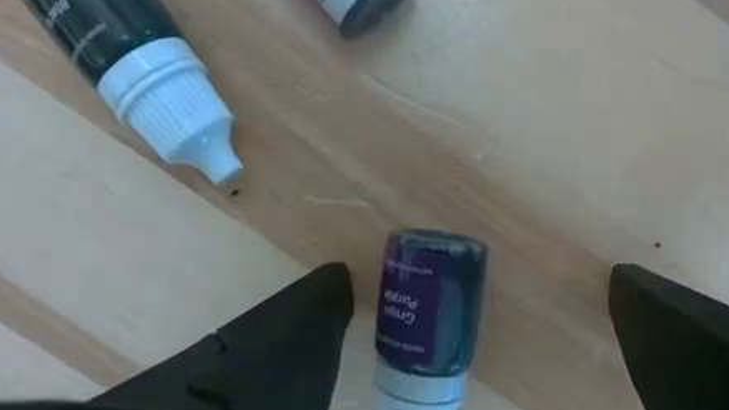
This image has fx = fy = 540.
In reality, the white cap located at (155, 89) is 0.014 m wide.
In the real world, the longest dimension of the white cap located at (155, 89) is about 0.026 m.
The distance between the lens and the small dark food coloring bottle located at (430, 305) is 0.090 m.
